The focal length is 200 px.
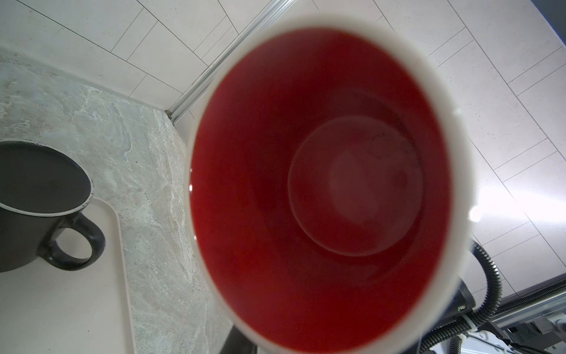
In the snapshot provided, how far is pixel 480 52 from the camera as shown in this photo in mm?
514

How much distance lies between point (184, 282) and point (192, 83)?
581mm

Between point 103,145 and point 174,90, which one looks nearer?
point 103,145

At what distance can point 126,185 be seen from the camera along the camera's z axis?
1.226 ft

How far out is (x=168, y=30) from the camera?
0.480m

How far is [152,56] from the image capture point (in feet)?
1.663

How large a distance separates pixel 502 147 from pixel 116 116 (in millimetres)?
972

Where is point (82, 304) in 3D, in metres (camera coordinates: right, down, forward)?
(-0.224, 0.127, 0.231)

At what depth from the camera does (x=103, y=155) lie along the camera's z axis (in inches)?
14.56

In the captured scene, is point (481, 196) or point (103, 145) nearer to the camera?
point (103, 145)

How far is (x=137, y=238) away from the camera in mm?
337

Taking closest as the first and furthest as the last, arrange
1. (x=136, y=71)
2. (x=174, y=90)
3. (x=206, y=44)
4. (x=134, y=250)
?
(x=134, y=250) < (x=136, y=71) < (x=206, y=44) < (x=174, y=90)

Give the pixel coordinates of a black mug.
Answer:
(36, 196)

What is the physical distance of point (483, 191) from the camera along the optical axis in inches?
21.31

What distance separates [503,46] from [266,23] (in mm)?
630

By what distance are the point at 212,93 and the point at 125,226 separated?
0.355 m

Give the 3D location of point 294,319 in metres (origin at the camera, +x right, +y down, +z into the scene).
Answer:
(0.008, 0.043, 0.070)

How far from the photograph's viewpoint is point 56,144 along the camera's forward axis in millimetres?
310
